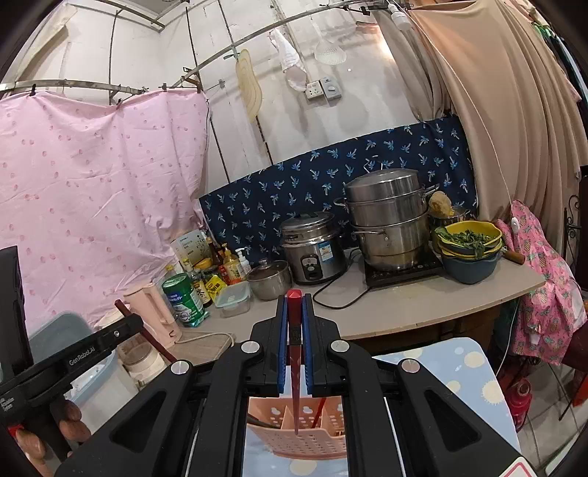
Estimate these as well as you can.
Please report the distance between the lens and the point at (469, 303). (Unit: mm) Somewhere near 488 millimeters.
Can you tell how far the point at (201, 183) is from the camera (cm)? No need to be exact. The point at (201, 183) sits about 124 centimeters away.
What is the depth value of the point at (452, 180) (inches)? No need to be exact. It's 32 inches away.
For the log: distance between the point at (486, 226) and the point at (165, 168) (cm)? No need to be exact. About 138 centimeters apart.
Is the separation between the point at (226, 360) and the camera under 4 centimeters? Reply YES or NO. NO
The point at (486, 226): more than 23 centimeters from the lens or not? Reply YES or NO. YES
